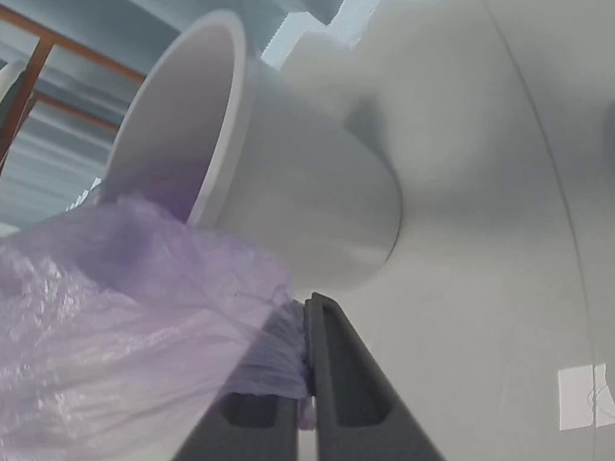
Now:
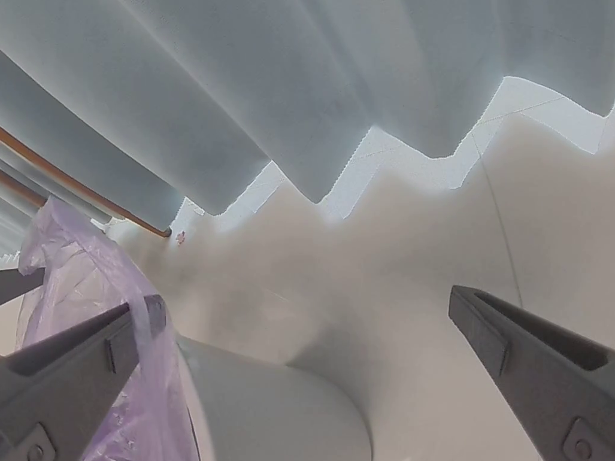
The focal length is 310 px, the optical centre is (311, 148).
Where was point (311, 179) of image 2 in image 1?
[320, 4]
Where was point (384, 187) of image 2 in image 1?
[385, 4]
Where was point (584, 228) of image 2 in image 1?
out of view
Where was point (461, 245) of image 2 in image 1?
[452, 21]
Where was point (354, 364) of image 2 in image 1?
[379, 133]
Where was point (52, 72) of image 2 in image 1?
out of view
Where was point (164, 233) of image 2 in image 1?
hidden
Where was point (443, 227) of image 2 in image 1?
[436, 13]
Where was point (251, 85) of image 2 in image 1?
out of view
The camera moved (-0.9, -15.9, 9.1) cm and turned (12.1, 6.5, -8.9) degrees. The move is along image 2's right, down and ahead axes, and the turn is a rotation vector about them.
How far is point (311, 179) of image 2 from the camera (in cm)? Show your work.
Same point in image 1: (320, 4)
Lens distortion: too large to triangulate
Estimated depth ≈ 39.4 cm
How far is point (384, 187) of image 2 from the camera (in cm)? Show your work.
Same point in image 1: (385, 4)
Lens distortion: too large to triangulate
Estimated depth ≈ 40.6 cm
